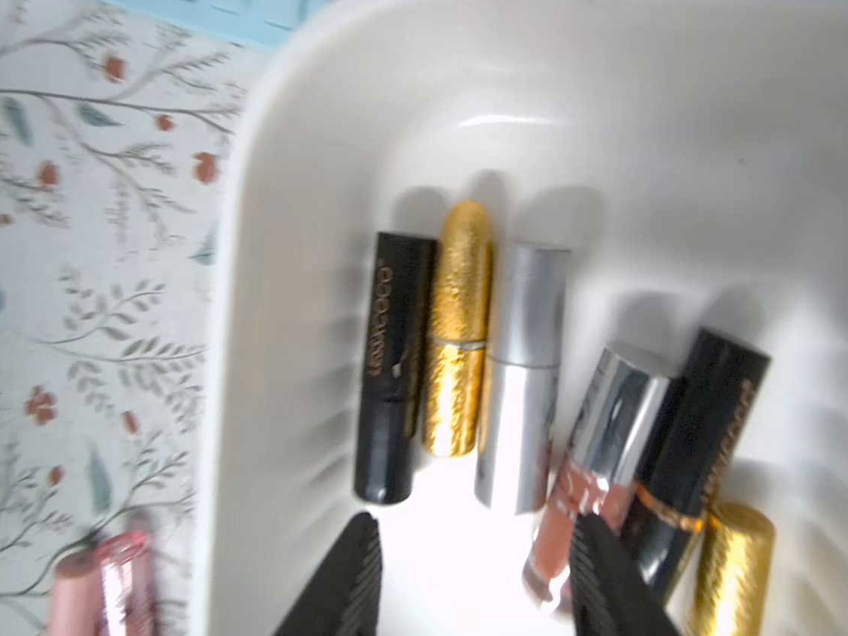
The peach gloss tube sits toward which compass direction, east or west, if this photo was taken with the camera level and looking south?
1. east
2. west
2
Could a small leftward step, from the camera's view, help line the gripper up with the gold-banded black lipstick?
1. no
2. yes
1
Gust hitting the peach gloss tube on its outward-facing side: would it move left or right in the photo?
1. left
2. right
1
